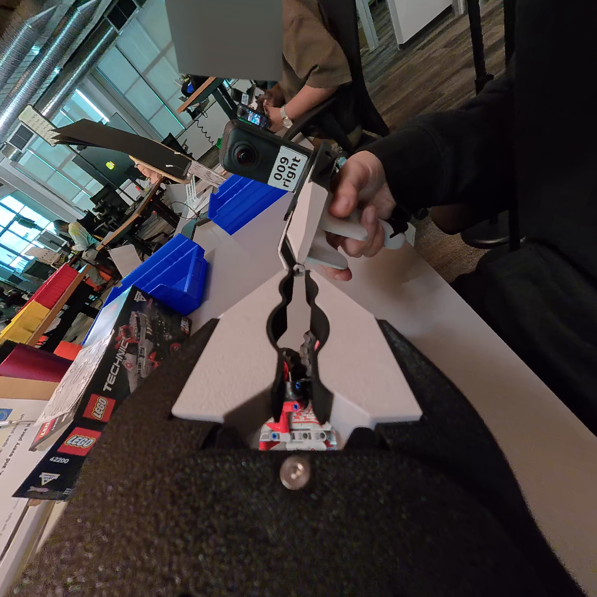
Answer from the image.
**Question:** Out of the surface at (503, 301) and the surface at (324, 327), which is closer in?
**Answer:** surface at (324, 327)

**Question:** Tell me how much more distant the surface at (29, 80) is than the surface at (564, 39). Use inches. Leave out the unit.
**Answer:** 161.2

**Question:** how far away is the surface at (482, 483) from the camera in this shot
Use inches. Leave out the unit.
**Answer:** 2.1

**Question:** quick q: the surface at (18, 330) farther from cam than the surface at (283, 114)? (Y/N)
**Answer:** Y.

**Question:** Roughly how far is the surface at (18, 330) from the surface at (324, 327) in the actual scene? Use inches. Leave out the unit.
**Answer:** 84.9

